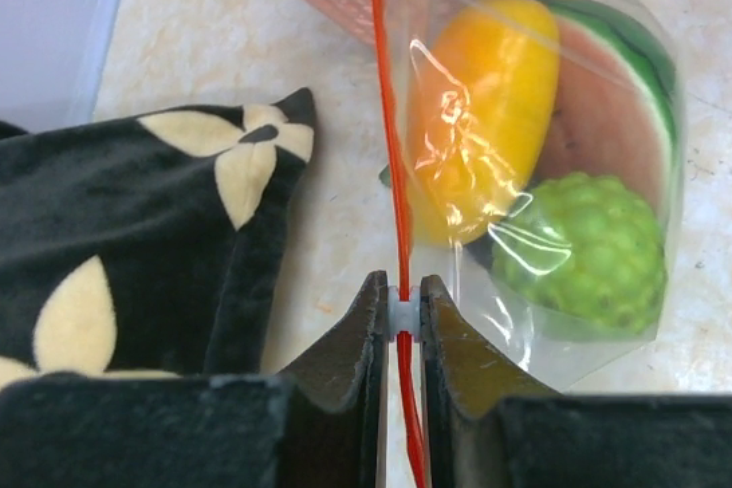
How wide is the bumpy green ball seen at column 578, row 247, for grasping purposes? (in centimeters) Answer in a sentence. The span of the bumpy green ball seen at column 578, row 247 from edge to edge is 7.1 centimeters.
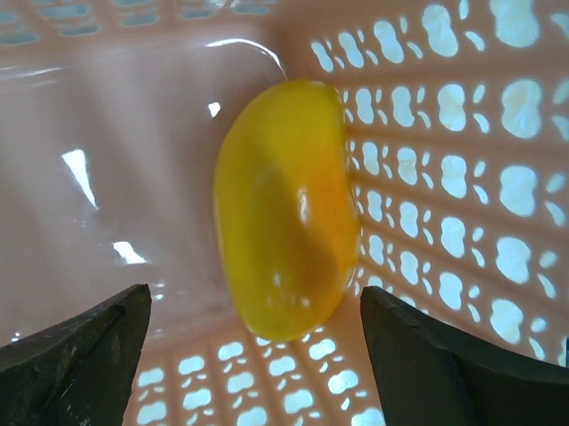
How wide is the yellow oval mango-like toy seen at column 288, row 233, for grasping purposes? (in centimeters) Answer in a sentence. The span of the yellow oval mango-like toy seen at column 288, row 233 from edge to edge is 6.1 centimeters.
